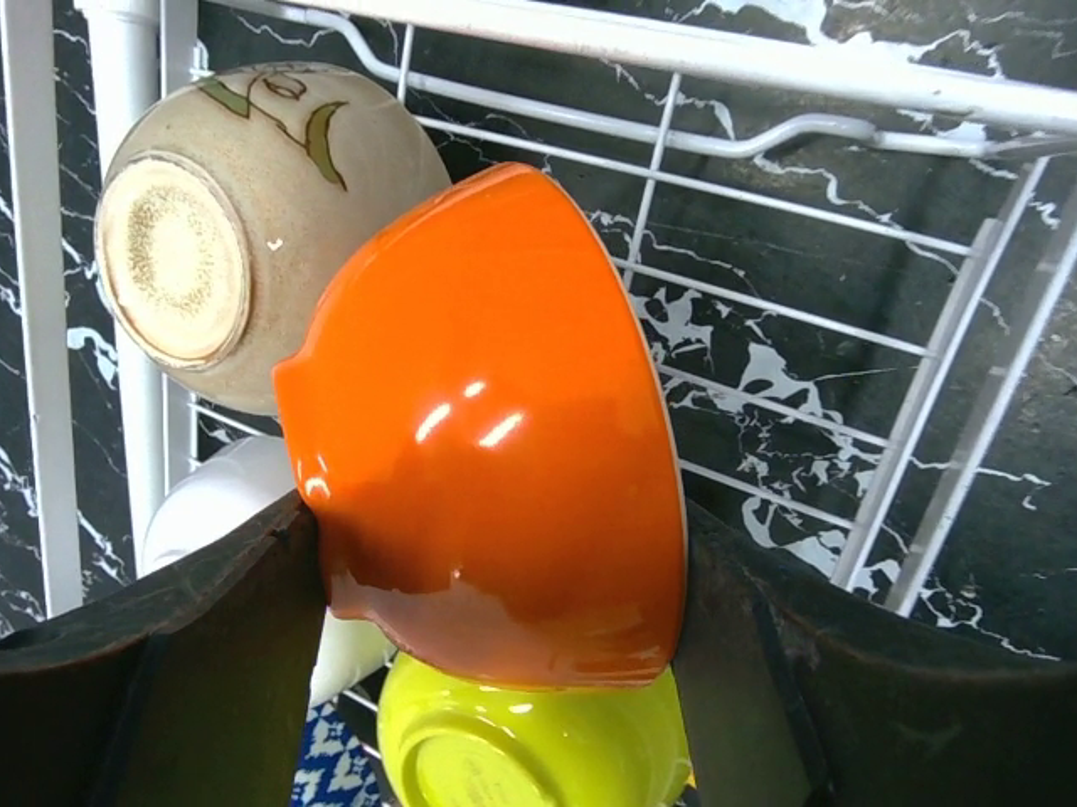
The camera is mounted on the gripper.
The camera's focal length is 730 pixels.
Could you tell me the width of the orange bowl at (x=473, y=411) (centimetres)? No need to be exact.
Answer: 6
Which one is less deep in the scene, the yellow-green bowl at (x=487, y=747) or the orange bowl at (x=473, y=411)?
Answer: orange bowl
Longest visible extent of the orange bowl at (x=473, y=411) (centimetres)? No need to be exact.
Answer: 9
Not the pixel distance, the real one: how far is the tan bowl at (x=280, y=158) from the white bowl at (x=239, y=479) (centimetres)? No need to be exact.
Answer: 12
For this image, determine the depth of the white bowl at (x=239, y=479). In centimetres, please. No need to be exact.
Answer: 26
